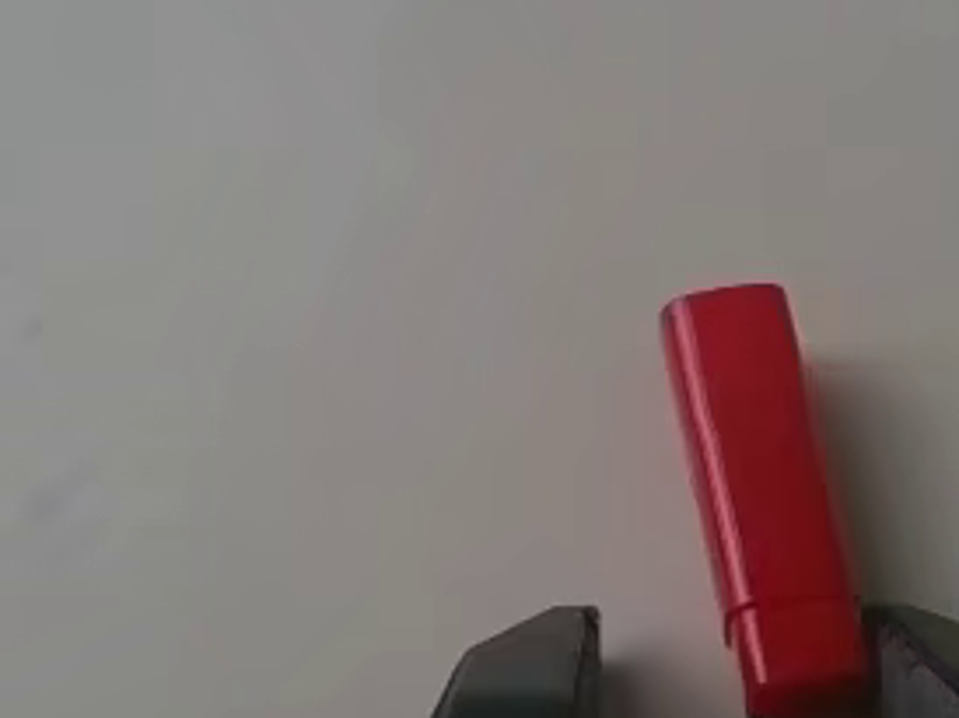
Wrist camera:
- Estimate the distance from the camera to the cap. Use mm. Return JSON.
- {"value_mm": 98}
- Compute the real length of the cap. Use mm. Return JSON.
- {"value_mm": 32}
